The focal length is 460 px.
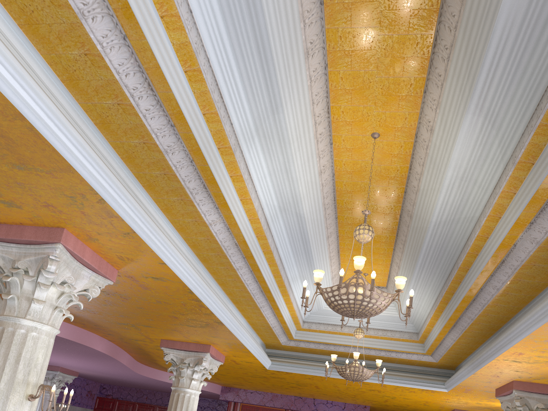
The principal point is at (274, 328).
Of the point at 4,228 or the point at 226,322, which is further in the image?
the point at 226,322

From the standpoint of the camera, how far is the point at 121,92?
128 inches

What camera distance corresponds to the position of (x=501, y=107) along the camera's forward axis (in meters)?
3.68

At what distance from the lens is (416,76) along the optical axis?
4137 mm

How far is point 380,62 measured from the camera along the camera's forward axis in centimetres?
405

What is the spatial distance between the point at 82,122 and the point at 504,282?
15.5ft

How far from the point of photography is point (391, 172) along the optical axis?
5.56 meters

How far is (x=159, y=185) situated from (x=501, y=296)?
432 centimetres

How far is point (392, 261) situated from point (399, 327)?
2.16 metres

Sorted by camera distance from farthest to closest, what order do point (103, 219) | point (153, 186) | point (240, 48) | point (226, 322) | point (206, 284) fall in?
point (226, 322) → point (206, 284) → point (153, 186) → point (103, 219) → point (240, 48)

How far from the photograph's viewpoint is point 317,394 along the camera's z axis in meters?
13.8

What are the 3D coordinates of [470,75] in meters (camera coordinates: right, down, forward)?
(1.51, -1.95, 3.54)

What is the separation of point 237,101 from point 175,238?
6.51 ft

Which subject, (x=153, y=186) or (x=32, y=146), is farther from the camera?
(x=153, y=186)

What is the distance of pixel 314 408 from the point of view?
589 inches

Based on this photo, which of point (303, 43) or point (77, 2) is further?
point (303, 43)

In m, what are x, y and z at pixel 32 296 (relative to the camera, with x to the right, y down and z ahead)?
(-2.40, -0.32, 4.57)

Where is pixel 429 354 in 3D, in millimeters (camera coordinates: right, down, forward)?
(3266, 531, 9627)

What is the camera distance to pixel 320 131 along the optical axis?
191 inches

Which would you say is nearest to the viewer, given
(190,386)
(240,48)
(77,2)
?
(77,2)

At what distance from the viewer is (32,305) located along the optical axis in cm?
454

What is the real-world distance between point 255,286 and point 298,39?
12.5ft

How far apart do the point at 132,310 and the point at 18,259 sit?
2628 mm
